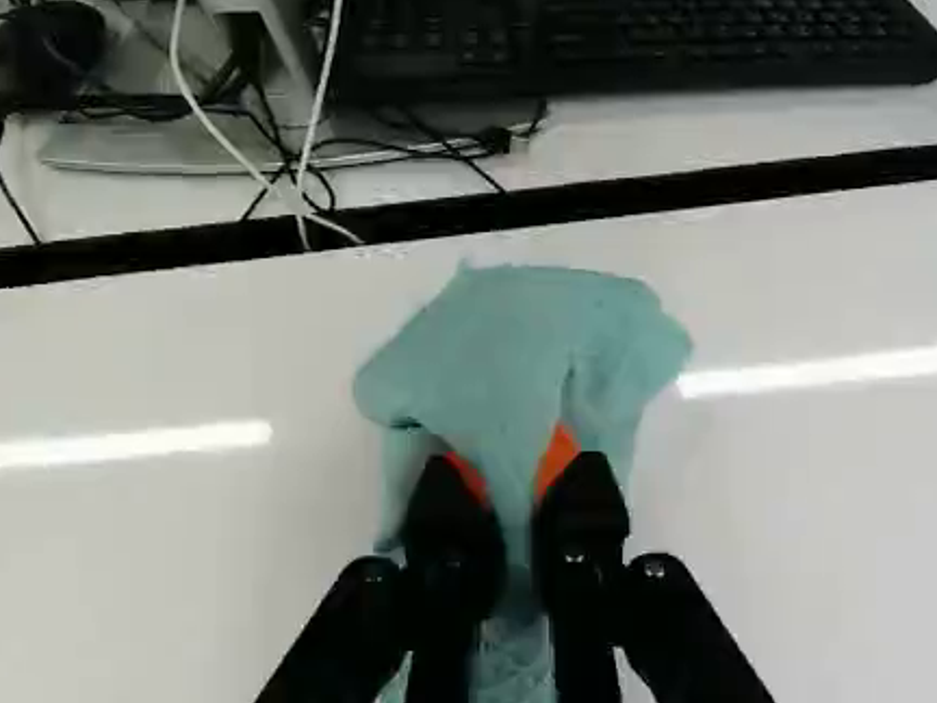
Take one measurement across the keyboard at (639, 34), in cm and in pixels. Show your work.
True span ≈ 42.6 cm
Opposite edges: (338, 42), (932, 27)
Span in pixels = √((932 − 338)² + (42 − 27)²) = 594 px
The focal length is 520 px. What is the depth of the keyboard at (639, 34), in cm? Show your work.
Depth = focal length × true span / span in pixels = 520 × 42.6 / 594 = 37.3 cm
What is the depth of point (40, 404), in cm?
27.4
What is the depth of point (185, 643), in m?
0.230
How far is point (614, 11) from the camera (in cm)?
36.8
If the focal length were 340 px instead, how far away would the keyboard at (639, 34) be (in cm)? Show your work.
Depth = focal length × true span / span in pixels = 340 × 42.6 / 594 = 24.4 cm
